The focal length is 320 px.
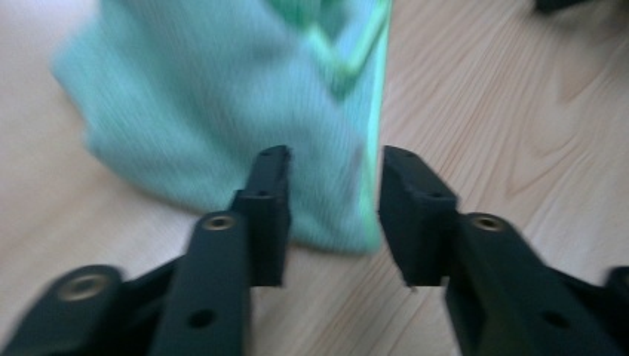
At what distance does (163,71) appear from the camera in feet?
0.385

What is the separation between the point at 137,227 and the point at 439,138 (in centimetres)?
13.7

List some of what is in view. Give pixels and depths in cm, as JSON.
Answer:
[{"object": "cloth", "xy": [223, 104], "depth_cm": 12.0}]

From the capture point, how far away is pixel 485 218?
0.075 m

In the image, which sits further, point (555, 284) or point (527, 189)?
point (527, 189)

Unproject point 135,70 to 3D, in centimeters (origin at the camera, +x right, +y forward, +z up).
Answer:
(-6.7, 11.9, 4.0)

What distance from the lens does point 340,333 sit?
0.116 m

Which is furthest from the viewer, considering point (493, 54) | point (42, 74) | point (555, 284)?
point (493, 54)

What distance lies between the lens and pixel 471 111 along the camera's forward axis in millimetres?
164

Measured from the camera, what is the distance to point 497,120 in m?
0.164

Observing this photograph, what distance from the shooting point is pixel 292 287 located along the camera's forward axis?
0.121 m

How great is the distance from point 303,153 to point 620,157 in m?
0.169

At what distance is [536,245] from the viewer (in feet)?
0.457

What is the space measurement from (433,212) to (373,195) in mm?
52

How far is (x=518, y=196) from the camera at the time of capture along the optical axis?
0.148 metres

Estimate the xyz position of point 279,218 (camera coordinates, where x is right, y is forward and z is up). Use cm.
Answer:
(-0.9, 8.2, -1.0)

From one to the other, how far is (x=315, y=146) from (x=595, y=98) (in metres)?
0.172
